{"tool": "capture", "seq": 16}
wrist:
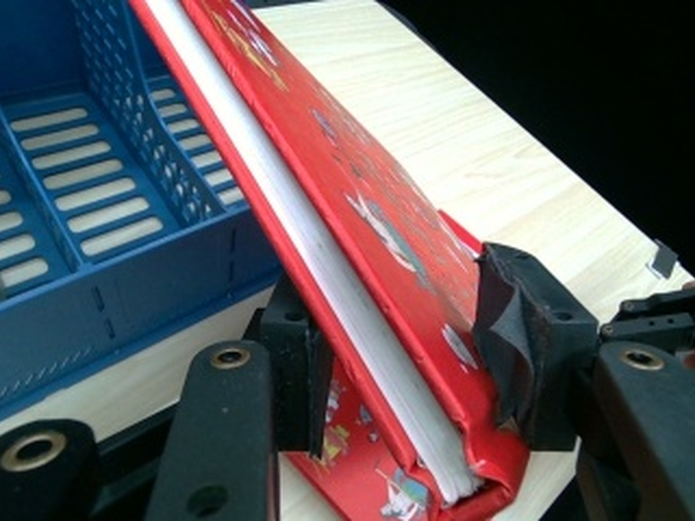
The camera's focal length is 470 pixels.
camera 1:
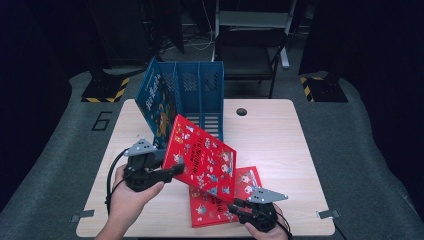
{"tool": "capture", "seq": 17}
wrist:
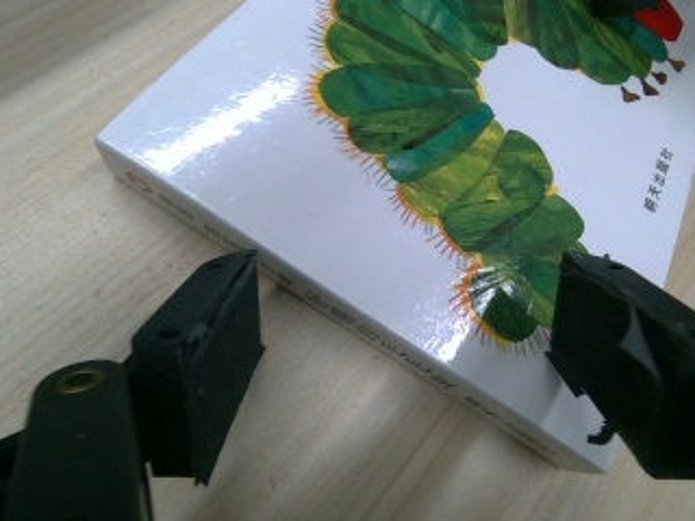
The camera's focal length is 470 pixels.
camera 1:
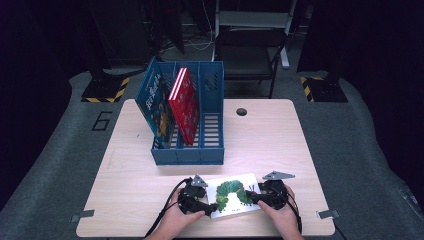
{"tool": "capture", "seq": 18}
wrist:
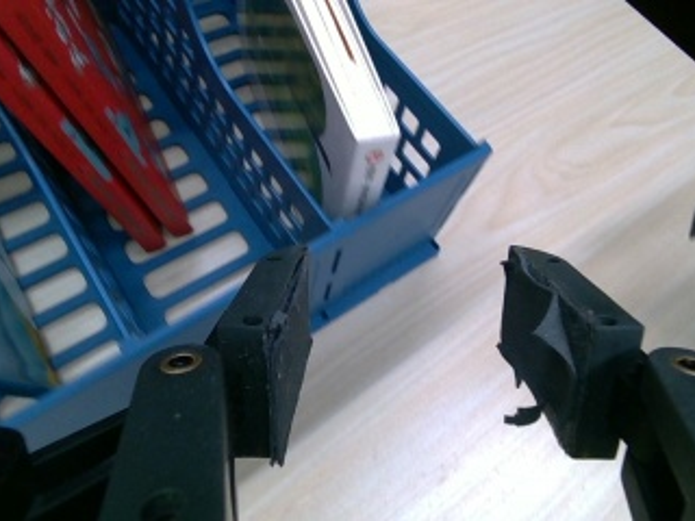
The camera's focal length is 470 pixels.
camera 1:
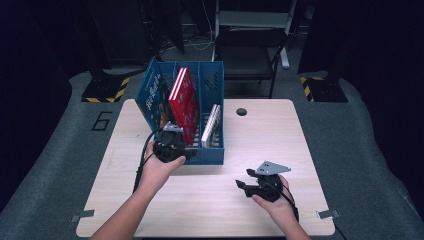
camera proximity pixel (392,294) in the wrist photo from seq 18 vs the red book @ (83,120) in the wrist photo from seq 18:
the red book @ (83,120) in the wrist photo from seq 18
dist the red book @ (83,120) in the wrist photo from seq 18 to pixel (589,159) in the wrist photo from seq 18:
326 mm
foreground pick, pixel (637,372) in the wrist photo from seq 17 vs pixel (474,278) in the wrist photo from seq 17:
pixel (637,372) in the wrist photo from seq 17
